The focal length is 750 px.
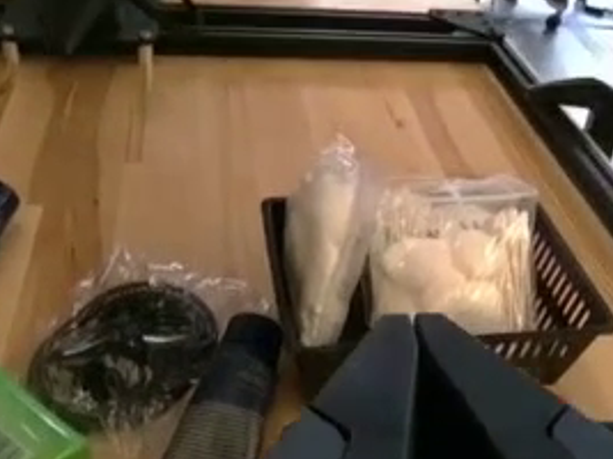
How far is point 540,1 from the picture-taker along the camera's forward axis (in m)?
3.180

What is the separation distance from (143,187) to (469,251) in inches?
8.97

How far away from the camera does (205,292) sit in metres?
0.407

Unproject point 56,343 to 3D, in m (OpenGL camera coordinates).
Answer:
(-0.120, -0.055, -0.367)

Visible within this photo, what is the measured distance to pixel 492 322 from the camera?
35.5cm

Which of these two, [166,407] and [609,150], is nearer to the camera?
[166,407]

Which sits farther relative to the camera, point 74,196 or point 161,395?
point 74,196

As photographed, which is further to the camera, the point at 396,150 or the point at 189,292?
the point at 396,150

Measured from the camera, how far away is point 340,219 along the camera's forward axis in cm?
33.6

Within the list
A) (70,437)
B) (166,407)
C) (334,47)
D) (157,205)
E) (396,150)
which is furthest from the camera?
(334,47)

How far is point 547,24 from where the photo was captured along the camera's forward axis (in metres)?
3.044

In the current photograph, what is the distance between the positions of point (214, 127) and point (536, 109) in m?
0.259

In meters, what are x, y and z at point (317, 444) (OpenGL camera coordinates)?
(0.001, -0.019, -0.067)

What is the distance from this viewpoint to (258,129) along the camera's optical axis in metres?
0.563

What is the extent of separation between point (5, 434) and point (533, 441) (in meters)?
0.281

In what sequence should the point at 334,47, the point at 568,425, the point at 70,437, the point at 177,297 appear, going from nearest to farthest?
the point at 568,425 → the point at 70,437 → the point at 177,297 → the point at 334,47

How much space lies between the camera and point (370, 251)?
0.358 meters

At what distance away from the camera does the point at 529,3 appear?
3.188 metres

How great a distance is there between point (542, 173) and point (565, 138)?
0.044 metres

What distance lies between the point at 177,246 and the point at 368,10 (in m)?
0.401

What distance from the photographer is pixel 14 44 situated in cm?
61.6

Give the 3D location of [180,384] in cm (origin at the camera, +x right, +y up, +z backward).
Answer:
(-5.9, -7.3, -35.7)

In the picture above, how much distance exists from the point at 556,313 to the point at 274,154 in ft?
0.785
